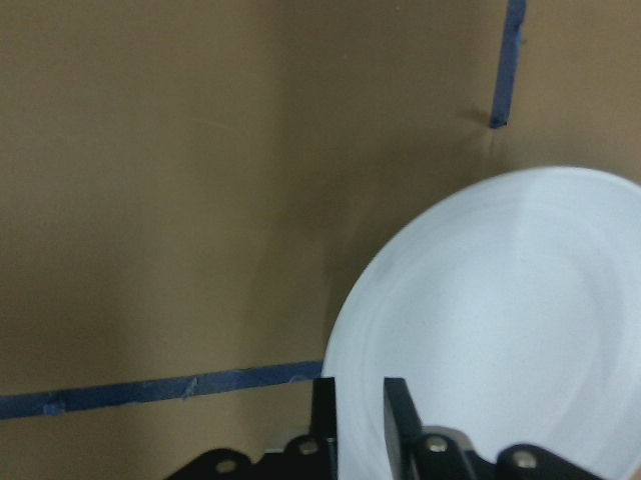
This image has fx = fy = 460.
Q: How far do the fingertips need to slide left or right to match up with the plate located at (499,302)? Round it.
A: From here, 0.08 m right.
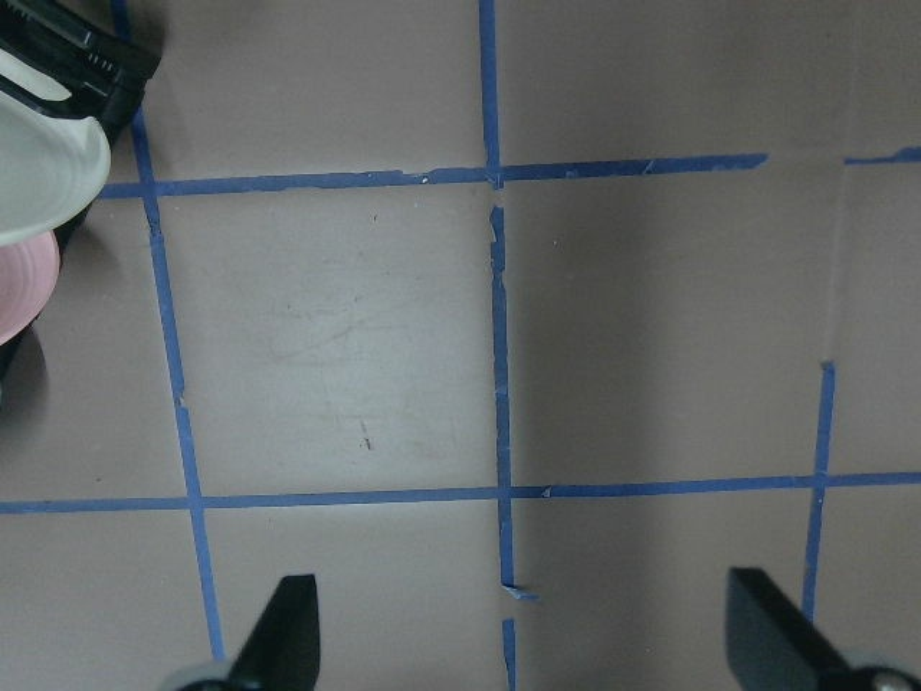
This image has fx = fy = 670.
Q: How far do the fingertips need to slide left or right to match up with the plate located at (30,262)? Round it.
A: From here, 0.29 m left.
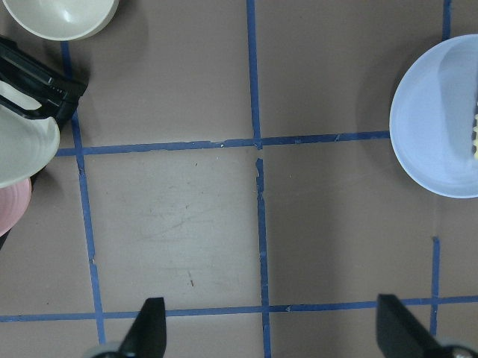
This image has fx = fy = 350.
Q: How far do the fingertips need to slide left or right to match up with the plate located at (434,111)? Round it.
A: From here, 0.24 m right.
